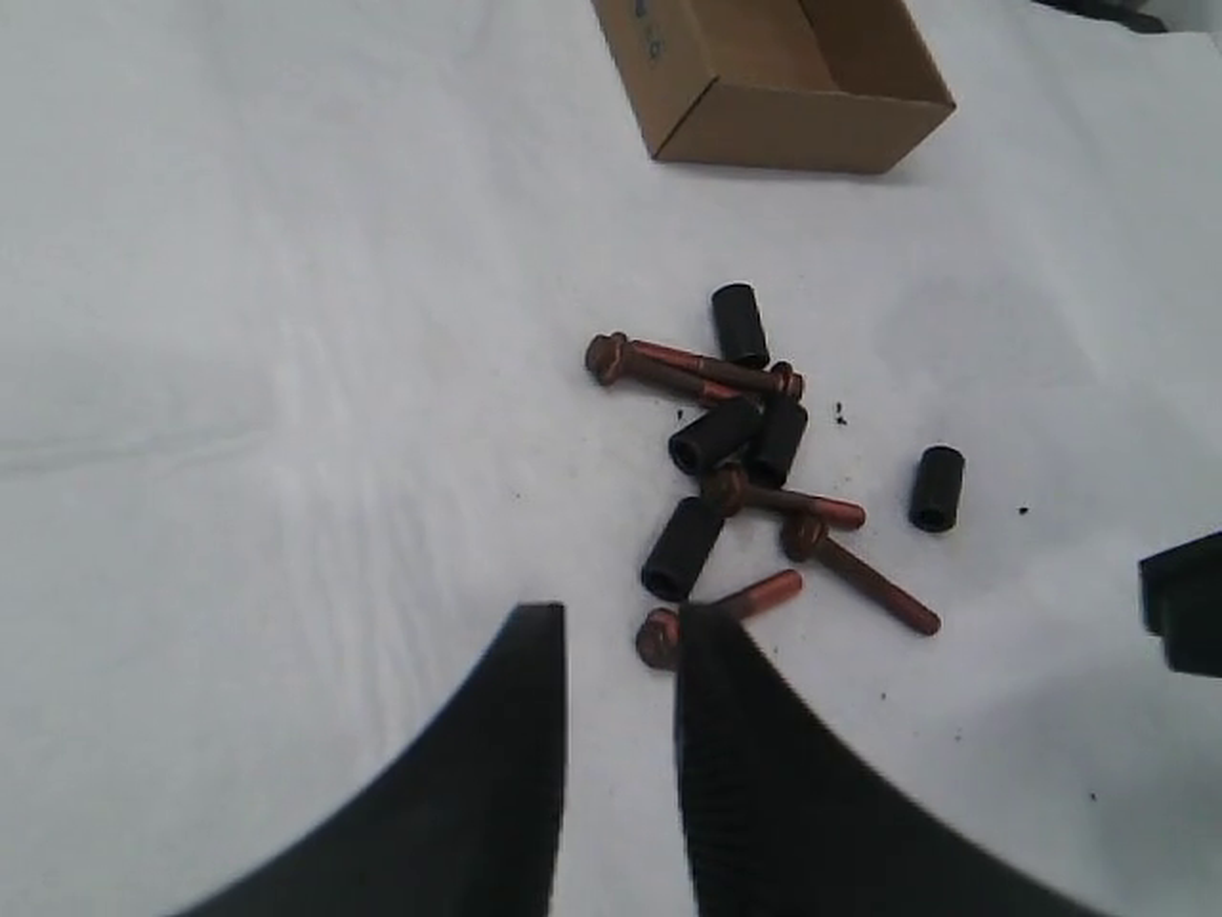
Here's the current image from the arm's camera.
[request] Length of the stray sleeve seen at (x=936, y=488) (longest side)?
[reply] A ruler laid along the stray sleeve seen at (x=936, y=488) would read about 0.038 metres.
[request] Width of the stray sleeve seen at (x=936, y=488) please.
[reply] The estimated width of the stray sleeve seen at (x=936, y=488) is 0.019 metres.
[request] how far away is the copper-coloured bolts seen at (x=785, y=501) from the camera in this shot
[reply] The copper-coloured bolts seen at (x=785, y=501) sits 0.350 metres from the camera.
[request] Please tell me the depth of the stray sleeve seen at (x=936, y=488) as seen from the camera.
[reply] The stray sleeve seen at (x=936, y=488) lies at roughly 0.386 metres from the camera.
